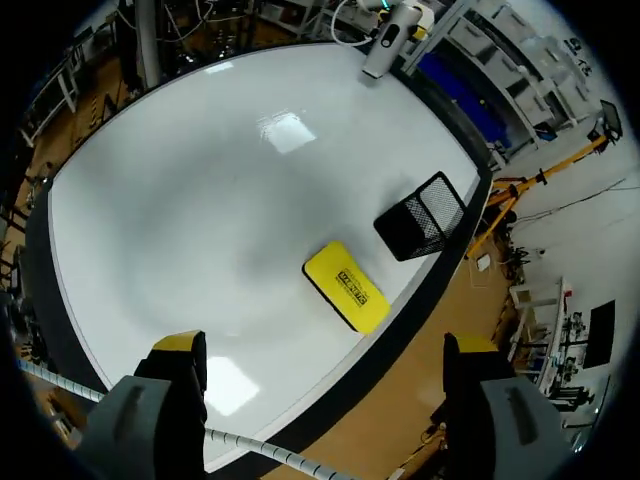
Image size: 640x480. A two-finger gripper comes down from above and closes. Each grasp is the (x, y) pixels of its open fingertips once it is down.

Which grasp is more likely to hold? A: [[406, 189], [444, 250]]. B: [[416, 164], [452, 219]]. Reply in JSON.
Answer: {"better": "A", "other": "finger_hits_object"}

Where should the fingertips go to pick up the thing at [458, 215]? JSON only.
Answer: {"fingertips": [[406, 189], [445, 249]]}

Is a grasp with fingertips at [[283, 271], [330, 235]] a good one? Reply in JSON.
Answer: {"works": false, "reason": "slips"}

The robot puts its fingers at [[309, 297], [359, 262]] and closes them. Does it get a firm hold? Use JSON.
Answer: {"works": true}

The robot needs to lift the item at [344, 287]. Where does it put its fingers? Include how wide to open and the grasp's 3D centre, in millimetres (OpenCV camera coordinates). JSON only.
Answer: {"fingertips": [[308, 302], [360, 259]], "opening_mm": 85, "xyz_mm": [13, 42, 246]}

